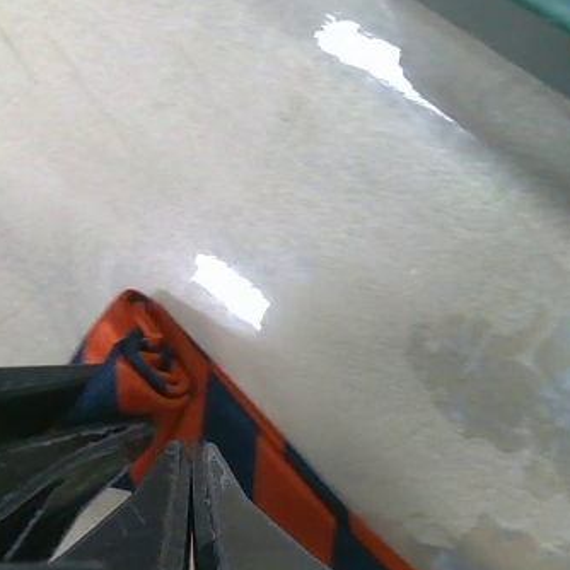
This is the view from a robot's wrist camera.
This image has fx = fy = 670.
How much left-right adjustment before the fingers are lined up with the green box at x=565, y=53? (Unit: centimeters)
Around 8.2 cm right.
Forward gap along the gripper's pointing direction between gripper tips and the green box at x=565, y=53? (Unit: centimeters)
Roughly 6.5 cm.
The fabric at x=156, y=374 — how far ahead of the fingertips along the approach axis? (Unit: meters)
Roughly 0.035 m.
